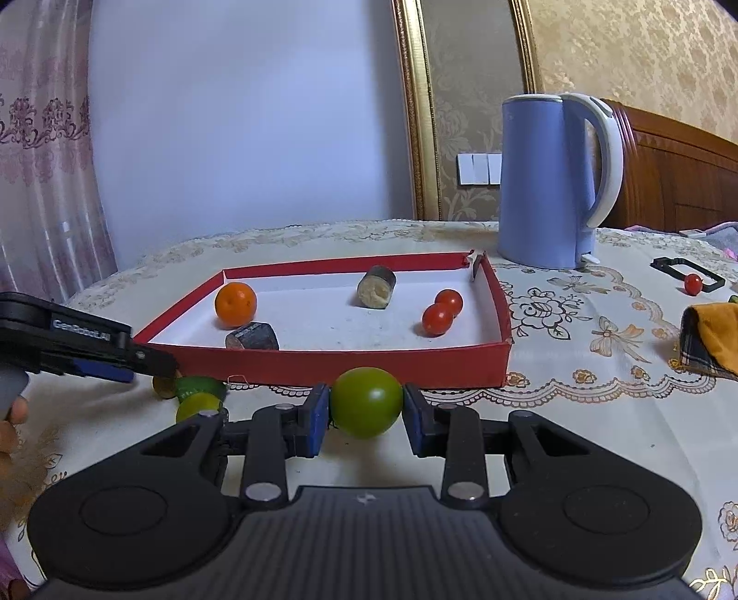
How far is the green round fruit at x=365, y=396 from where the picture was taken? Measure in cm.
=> 13.2 centimetres.
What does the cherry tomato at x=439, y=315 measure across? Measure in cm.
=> 2.9 centimetres.
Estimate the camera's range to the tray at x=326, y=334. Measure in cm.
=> 31.4 centimetres.
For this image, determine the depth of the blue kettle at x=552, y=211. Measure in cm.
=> 38.4 centimetres.
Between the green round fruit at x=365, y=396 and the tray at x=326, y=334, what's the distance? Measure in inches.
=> 7.3 inches.
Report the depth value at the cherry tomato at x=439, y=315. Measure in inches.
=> 11.1 inches.
